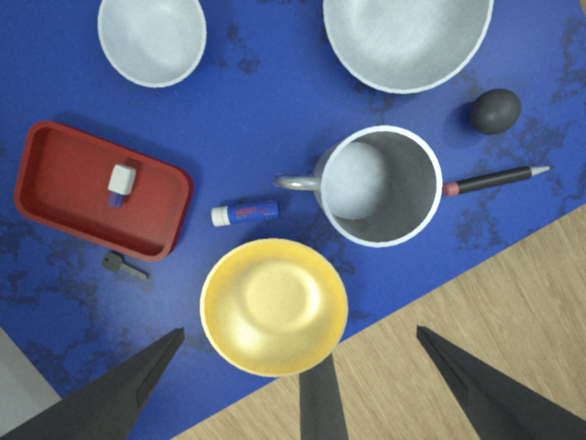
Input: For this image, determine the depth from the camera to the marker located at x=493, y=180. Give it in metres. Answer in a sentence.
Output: From the viewpoint of this photo, the marker located at x=493, y=180 is 0.296 metres away.
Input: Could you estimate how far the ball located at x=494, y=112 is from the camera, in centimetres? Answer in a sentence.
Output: The ball located at x=494, y=112 appears at a camera distance of 26.3 centimetres.
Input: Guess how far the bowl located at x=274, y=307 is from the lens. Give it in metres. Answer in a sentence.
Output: The estimated depth of the bowl located at x=274, y=307 from the camera is 0.330 metres.
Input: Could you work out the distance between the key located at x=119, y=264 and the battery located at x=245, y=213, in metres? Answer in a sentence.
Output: The battery located at x=245, y=213 lies at a distance from the key located at x=119, y=264 of about 0.148 metres.
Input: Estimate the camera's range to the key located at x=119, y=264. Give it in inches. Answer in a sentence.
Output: The key located at x=119, y=264 appears at a camera distance of 12.7 inches.
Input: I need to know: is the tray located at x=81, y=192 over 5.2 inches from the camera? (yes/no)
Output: yes
